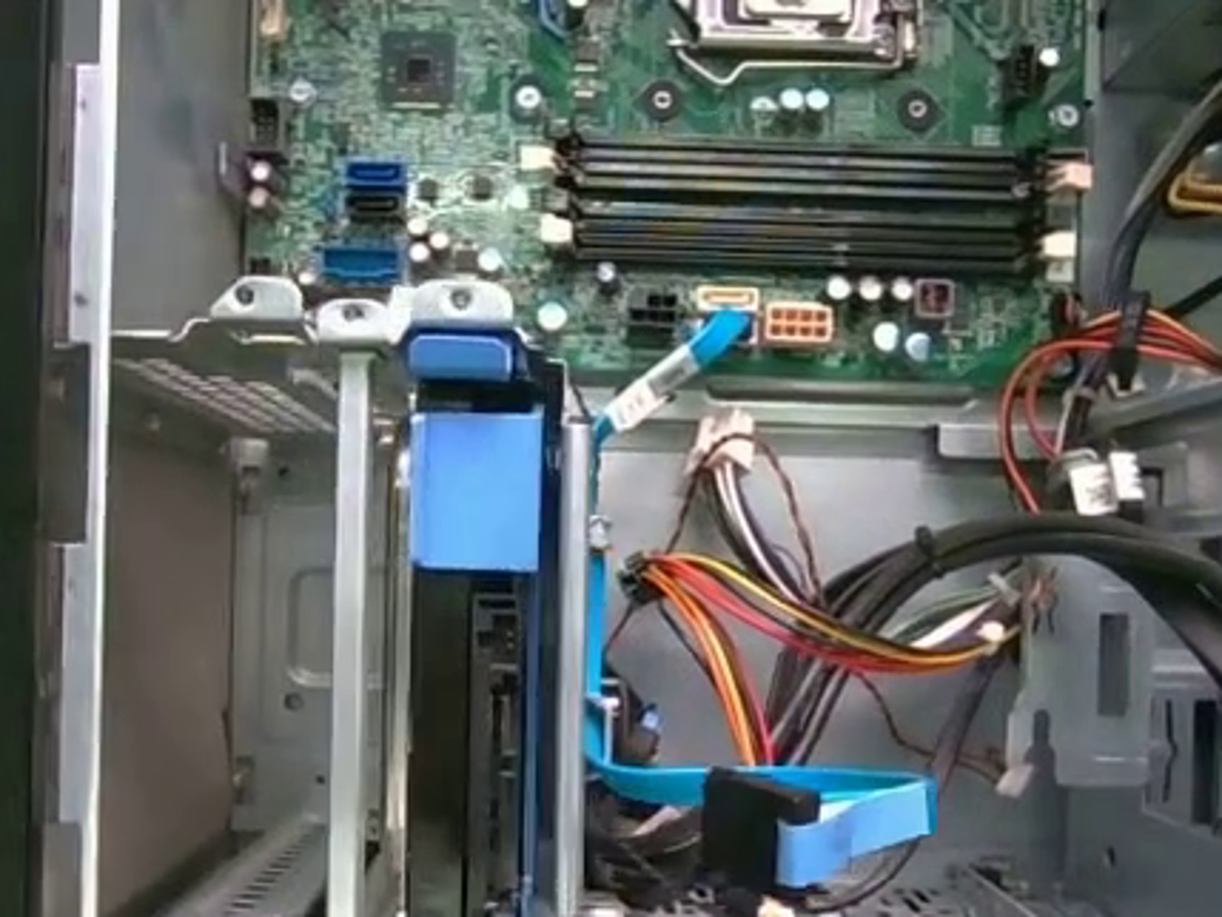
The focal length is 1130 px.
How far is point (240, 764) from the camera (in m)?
0.35
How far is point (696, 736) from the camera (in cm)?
34.5
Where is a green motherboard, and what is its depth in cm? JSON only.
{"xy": [650, 103], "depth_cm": 33.4}
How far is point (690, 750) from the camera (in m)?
0.34
